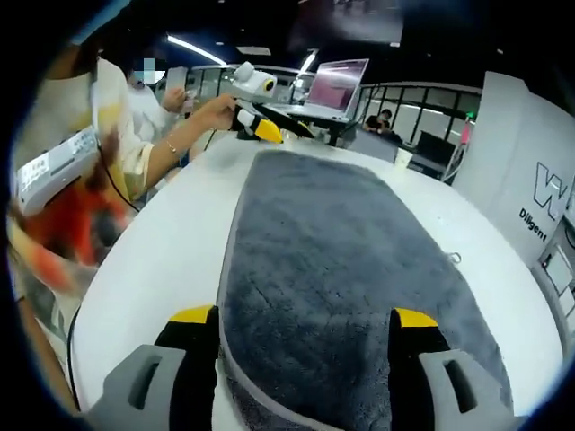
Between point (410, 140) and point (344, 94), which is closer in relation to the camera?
point (344, 94)

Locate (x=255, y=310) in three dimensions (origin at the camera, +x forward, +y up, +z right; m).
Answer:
(0.138, -0.068, -0.033)

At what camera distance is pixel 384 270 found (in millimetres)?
202

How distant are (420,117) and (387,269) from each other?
458.9 cm

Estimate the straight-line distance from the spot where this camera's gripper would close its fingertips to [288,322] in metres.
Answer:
0.029

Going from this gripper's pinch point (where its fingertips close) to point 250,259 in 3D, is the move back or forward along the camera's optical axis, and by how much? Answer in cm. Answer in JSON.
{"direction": "forward", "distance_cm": 5.2}

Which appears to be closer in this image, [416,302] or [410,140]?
[416,302]

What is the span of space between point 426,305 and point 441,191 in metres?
0.717

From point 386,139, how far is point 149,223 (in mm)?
2677

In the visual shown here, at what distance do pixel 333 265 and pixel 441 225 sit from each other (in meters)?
0.336

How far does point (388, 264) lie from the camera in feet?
0.694

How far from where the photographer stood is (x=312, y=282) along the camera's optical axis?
17.3 cm

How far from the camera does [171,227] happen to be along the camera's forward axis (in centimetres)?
19.7

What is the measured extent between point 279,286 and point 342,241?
0.107m

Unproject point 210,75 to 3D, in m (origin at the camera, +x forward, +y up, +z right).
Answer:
(3.665, 4.135, -2.415)

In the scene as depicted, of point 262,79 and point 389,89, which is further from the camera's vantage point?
point 389,89

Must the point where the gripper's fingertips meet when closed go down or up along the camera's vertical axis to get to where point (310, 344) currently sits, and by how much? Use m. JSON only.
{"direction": "down", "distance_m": 0.034}

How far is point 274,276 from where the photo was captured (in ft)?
0.558

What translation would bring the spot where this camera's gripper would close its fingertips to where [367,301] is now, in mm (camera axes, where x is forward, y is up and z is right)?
(36, -18, 56)

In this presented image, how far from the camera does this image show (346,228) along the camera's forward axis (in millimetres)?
256

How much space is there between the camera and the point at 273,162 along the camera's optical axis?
1.382 ft

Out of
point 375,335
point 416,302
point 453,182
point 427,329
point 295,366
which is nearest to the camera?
point 427,329

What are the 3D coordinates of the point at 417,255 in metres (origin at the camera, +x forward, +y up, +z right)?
(0.238, -0.046, 0.176)

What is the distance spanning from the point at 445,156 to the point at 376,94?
3580mm

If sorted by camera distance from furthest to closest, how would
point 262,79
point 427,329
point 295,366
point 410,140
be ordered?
1. point 410,140
2. point 262,79
3. point 295,366
4. point 427,329

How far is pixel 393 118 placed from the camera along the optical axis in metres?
3.996

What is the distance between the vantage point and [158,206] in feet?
0.731
